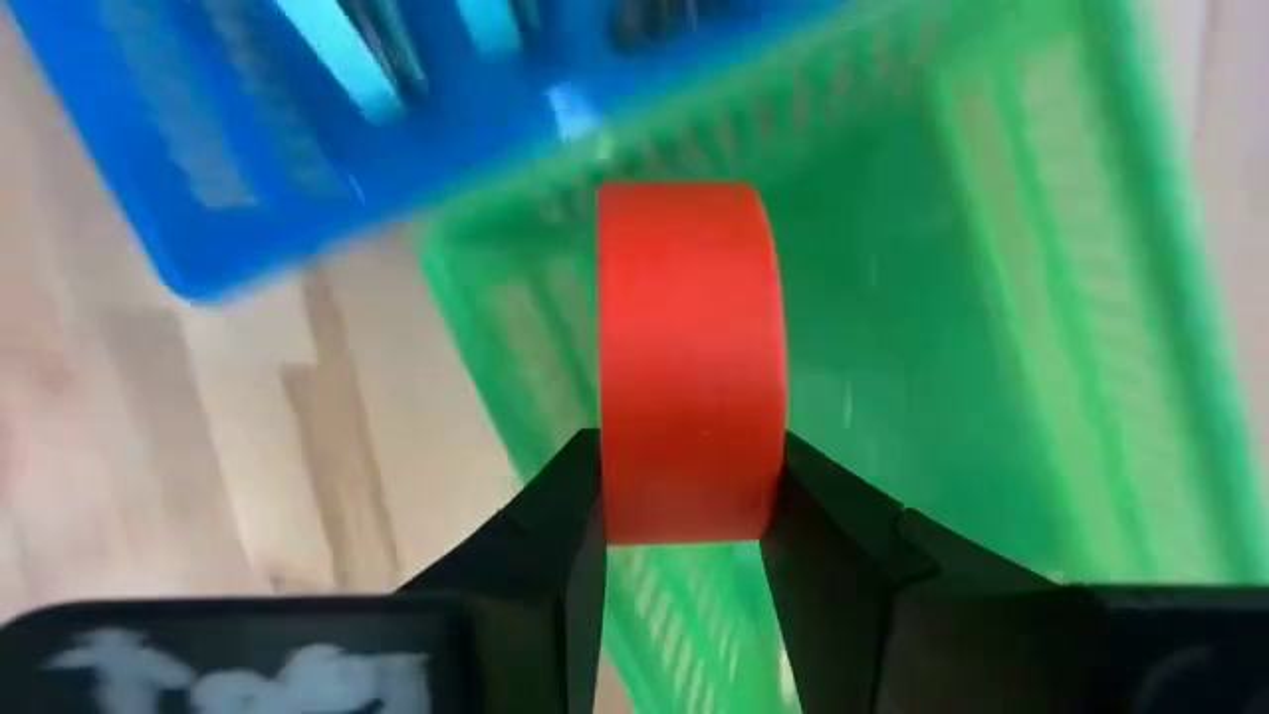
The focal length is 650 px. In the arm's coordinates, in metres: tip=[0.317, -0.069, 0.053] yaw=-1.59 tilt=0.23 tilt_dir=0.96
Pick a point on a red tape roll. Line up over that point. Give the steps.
Red tape roll: at (691, 357)
Going straight down, the gripper lands at: (694, 463)
Gap right in the picture ~ 0.001 m
Gap up in the picture ~ 0.023 m
Picture right, in the arm's axes = (cos(yaw), sin(yaw)) = (cos(-1.59), sin(-1.59)) = (-0.019, -1.000)
Picture up, in the arm's axes = (-sin(yaw), cos(yaw)) = (1.000, -0.019)
Move = gap right * picture right + gap up * picture up = 0.001 * (-0.019, -1.000) + 0.023 * (1.000, -0.019) = (0.023, -0.001) m
Target = tip + move = (0.317, -0.069) + (0.023, -0.001) = (0.340, -0.070) m
Distance to move = sqrt(0.023**2 + (-0.001)**2) = 0.023 m
Lined up already (within 0.02 m)? 0.023 >= 0.02, so no
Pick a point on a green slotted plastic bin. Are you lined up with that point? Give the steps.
Green slotted plastic bin: at (992, 298)
Going straight down, the gripper lands at: (694, 463)
Gap right in the picture ~ 0.064 m
Gap up in the picture ~ 0.021 m
Picture right, in the arm's axes = (cos(yaw), sin(yaw)) = (cos(-1.59), sin(-1.59)) = (-0.019, -1.000)
Picture up, in the arm's axes = (-sin(yaw), cos(yaw)) = (1.000, -0.019)
Move = gap right * picture right + gap up * picture up = 0.064 * (-0.019, -1.000) + 0.021 * (1.000, -0.019) = (0.020, -0.064) m
Target = tip + move = (0.317, -0.069) + (0.020, -0.064) = (0.337, -0.133) m
Distance to move = sqrt(0.020**2 + (-0.064)**2) = 0.067 m
Lined up (within 0.02 m)? 0.067 >= 0.02, so no
